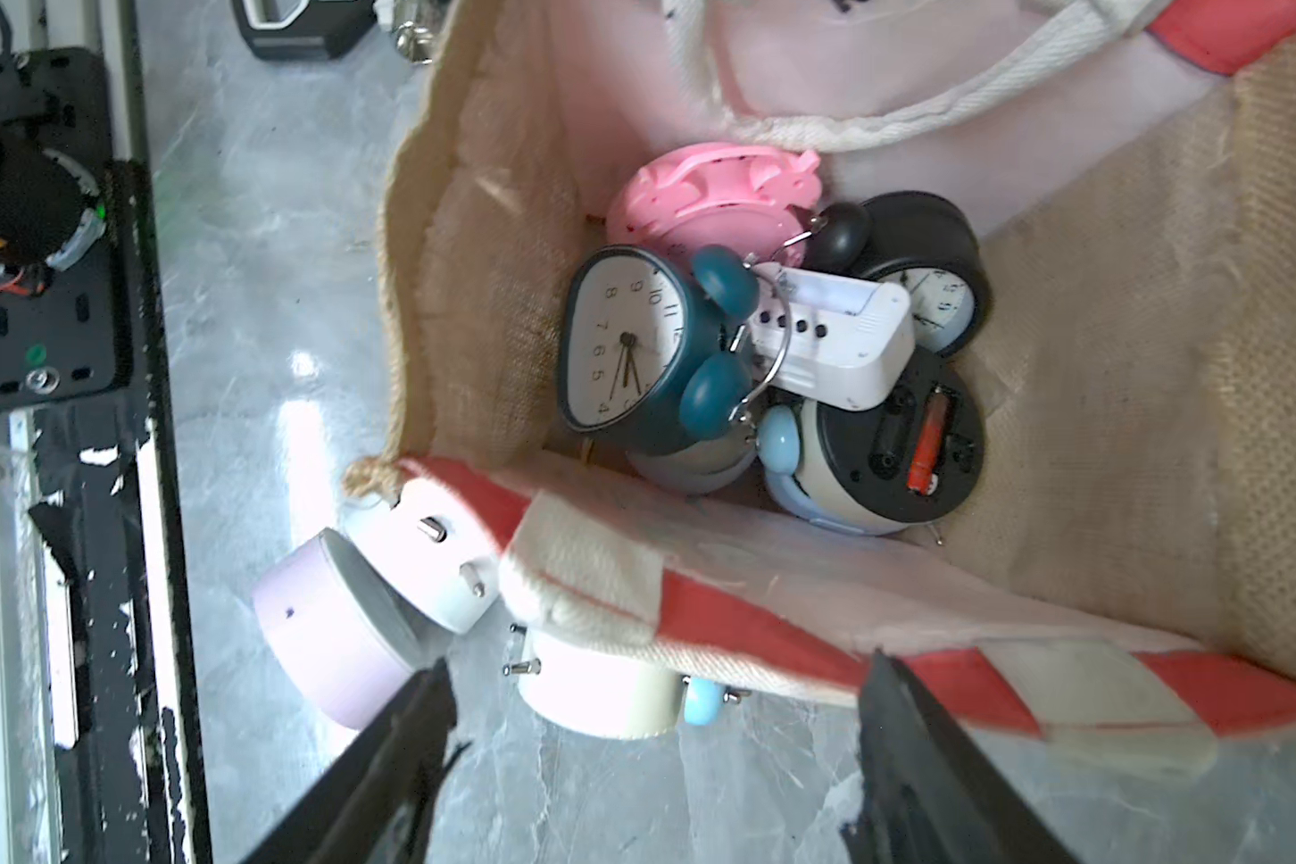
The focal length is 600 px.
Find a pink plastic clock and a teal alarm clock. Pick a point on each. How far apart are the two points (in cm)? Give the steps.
Pink plastic clock: pixel (714, 192), depth ≈ 28.6 cm
Teal alarm clock: pixel (655, 381), depth ≈ 25.5 cm
Gap across the image ≈ 8.8 cm
Depth gap = 28.6 - 25.5 = 3.1 cm
Straight-line distance = √(gap across the image² + depth gap²) = √(8.8² + 3.1²) = 9.3 cm
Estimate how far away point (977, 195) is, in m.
0.302
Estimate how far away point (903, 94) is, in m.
0.251
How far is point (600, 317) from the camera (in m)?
0.287
